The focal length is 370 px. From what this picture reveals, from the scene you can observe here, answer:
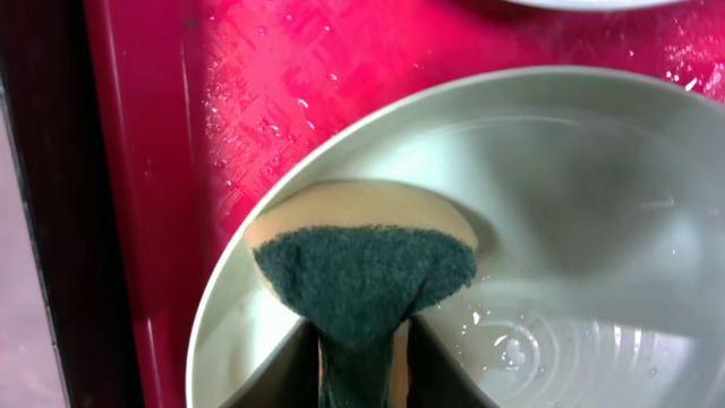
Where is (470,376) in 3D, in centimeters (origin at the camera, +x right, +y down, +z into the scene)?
(3.5, 5.7, 12.0)

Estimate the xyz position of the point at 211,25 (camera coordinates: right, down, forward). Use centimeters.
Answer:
(-3.9, -4.6, 9.4)

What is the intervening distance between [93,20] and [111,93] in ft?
0.051

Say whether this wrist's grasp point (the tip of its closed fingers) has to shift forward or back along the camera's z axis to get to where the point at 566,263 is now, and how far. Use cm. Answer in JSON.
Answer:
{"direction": "forward", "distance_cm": 1.8}

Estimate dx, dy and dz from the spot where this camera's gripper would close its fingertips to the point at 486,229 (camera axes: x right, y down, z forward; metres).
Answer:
(0.037, -0.026, 0.013)

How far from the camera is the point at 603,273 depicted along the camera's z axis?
0.114m

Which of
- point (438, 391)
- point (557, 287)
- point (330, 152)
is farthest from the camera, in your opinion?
point (557, 287)

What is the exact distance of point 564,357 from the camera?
0.120m

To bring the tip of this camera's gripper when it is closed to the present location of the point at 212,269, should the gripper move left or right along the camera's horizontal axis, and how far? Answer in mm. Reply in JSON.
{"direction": "left", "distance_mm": 45}

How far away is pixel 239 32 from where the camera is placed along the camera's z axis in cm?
9.5

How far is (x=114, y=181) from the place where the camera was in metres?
0.092

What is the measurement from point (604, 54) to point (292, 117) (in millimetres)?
88

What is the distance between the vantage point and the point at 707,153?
0.102 metres

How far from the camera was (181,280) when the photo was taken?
0.354 feet

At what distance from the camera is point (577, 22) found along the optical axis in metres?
0.098

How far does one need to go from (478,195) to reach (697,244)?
0.071 metres

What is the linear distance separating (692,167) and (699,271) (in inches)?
1.38

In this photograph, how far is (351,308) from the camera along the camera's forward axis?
0.085 meters

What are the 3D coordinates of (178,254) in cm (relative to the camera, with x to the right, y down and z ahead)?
(-5.3, 1.4, 10.5)

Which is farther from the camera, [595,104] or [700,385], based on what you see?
[700,385]

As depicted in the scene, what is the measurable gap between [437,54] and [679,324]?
0.383ft

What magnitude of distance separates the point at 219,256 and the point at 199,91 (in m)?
0.048

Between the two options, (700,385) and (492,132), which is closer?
(492,132)

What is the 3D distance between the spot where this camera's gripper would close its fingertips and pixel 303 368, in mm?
26

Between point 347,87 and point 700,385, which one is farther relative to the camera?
point 700,385

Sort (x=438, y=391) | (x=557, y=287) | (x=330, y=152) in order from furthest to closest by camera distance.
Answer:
(x=557, y=287)
(x=330, y=152)
(x=438, y=391)

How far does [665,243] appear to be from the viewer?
0.366 feet
